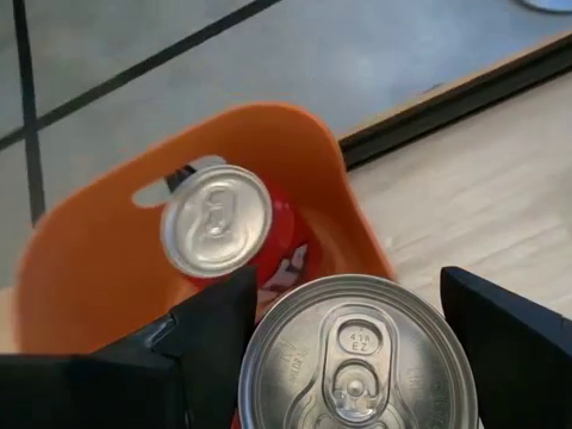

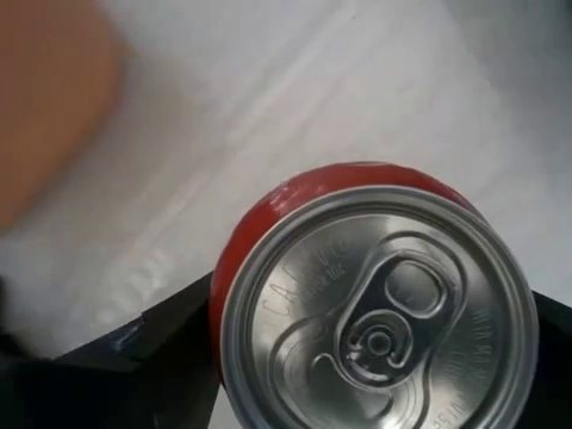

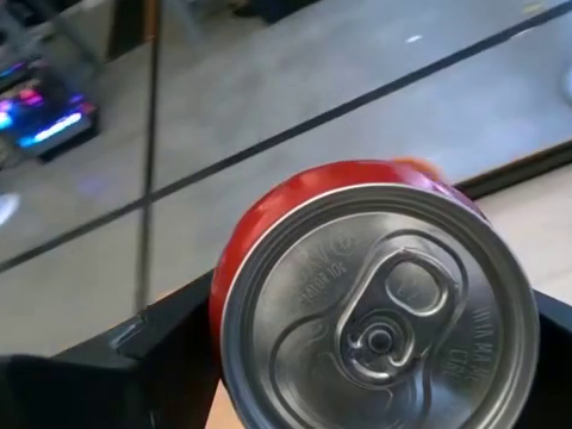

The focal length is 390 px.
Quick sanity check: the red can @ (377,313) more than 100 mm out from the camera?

No.

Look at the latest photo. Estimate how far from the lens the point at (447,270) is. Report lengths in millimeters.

72

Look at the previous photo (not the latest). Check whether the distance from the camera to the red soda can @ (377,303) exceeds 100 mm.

No.

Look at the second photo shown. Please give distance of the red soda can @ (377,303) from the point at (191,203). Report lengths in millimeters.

159

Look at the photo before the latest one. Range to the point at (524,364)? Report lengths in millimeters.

69

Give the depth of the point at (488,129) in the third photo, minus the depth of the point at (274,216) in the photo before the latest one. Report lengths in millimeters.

1470

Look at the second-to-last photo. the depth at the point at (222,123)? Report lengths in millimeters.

209

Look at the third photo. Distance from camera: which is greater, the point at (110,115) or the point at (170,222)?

point at (110,115)

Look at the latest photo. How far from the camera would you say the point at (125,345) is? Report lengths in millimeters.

63

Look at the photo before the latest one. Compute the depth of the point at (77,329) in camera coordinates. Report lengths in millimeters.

221

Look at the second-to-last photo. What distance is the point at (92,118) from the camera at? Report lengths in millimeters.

212

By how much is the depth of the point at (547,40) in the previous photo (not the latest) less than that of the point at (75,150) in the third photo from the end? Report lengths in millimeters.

1406

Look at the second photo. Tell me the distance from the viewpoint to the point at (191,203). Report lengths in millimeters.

212

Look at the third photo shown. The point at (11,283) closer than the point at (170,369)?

No.

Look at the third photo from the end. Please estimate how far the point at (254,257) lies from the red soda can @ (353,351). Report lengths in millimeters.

90

